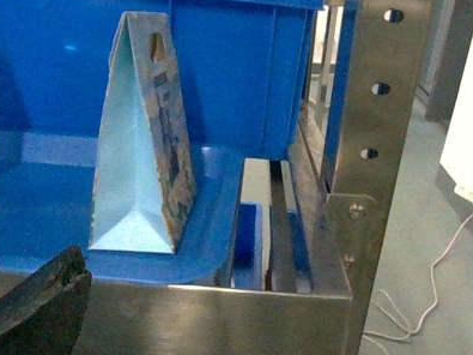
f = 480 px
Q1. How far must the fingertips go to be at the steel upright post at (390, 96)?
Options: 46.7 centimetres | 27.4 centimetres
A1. 27.4 centimetres

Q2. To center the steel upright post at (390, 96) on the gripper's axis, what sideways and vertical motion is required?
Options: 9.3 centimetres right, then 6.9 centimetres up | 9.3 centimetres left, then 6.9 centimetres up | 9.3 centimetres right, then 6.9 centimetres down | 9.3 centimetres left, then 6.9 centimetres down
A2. 9.3 centimetres right, then 6.9 centimetres down

